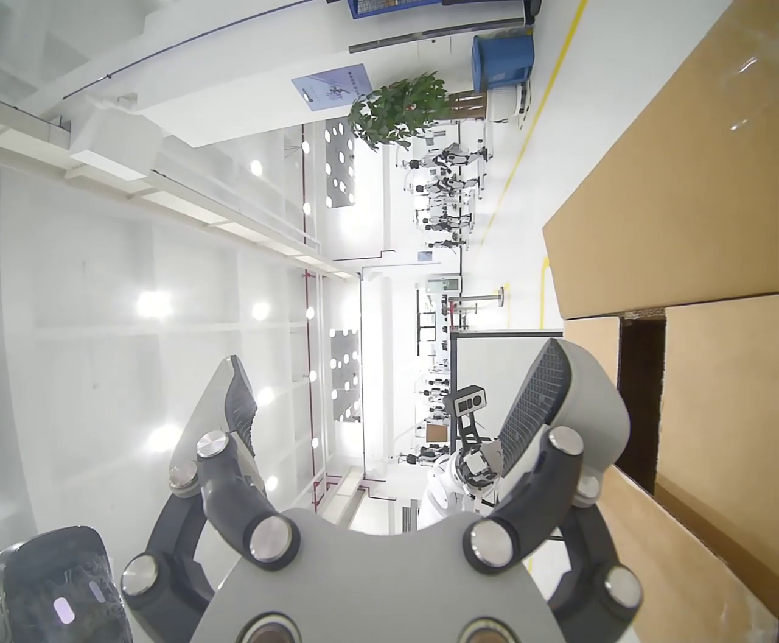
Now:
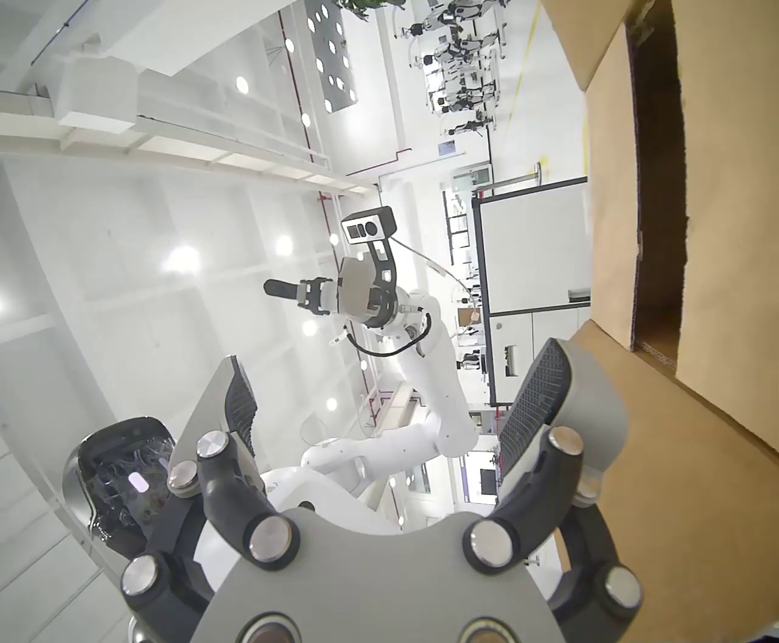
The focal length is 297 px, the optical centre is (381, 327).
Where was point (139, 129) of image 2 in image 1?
[148, 181]
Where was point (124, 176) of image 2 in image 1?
[116, 219]
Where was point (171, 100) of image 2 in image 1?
[188, 165]
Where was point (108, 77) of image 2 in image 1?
[134, 131]
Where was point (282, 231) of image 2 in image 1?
[261, 297]
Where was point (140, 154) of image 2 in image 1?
[142, 202]
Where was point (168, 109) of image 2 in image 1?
[182, 172]
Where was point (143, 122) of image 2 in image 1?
[155, 176]
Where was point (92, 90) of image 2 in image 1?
[115, 138]
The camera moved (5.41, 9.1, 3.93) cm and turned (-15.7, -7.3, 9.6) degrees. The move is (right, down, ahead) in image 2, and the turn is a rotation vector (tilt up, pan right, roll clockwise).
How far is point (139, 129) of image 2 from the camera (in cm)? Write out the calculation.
Same point in image 1: (148, 181)
Lens distortion: too large to triangulate
Estimated depth ≈ 321.7 cm
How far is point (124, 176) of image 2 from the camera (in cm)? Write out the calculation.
Same point in image 1: (116, 219)
Lens distortion: too large to triangulate
Estimated depth ≈ 350.5 cm
